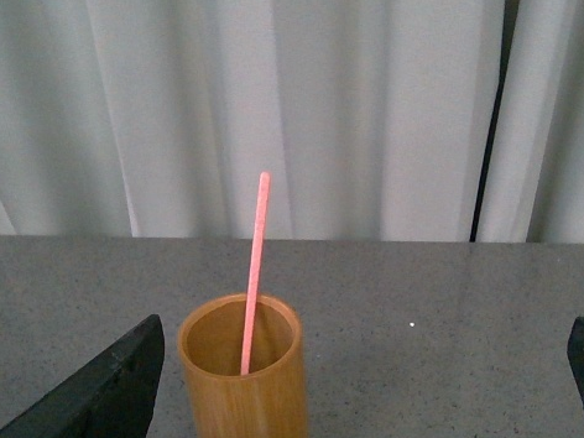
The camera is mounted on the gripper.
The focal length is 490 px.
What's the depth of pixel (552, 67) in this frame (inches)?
About 20.6 inches

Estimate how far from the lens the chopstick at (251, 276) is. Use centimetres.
About 34.7 centimetres

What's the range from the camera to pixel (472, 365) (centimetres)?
About 45.7 centimetres

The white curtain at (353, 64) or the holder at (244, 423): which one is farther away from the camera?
The white curtain

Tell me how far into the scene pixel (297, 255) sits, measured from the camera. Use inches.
About 24.8 inches

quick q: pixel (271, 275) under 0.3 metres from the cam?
Nope

